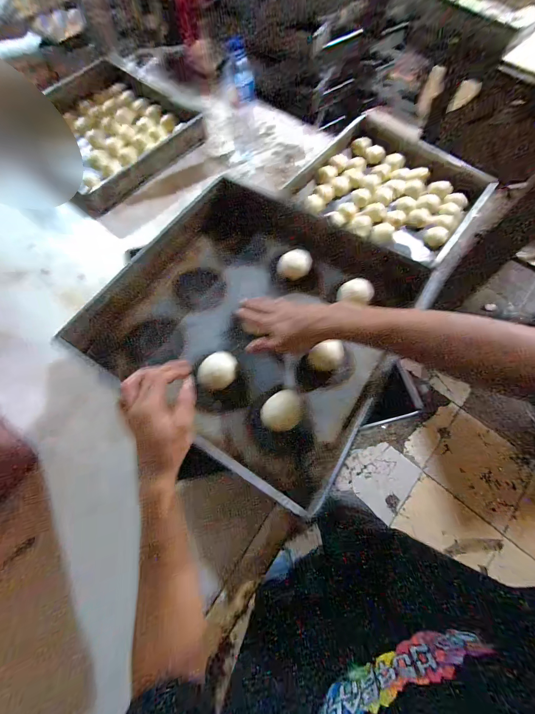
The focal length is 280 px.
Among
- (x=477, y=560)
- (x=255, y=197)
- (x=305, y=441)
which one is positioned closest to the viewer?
(x=305, y=441)

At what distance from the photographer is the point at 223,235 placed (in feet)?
1.617

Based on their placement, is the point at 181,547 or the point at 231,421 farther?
the point at 231,421

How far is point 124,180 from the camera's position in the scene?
759mm

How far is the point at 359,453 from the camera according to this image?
1.359 metres

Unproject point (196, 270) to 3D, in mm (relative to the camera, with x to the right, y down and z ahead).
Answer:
(-121, -147, 481)

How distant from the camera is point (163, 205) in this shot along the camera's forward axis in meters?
0.790

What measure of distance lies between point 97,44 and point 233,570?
6.957ft

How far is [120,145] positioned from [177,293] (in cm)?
69.9

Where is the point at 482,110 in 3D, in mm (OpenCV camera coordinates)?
(977, -1120, 1276)

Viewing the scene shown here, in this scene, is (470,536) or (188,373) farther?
(470,536)

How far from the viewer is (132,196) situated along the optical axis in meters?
0.764

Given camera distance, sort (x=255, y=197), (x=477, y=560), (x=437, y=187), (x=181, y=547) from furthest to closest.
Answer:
(x=477, y=560) → (x=437, y=187) → (x=255, y=197) → (x=181, y=547)

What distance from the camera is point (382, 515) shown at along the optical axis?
4.138 ft

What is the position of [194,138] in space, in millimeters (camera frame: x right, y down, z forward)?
(-210, -629, 810)

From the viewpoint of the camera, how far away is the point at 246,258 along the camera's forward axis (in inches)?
20.00

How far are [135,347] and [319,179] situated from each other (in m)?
0.680

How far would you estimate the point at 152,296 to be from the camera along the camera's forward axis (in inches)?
17.24

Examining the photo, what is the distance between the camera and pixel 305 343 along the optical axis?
14.45 inches

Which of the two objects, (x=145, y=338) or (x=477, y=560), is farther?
(x=477, y=560)

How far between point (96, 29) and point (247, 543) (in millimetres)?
2120

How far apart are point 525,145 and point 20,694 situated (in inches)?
84.53

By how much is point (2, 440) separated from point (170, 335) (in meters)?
0.397
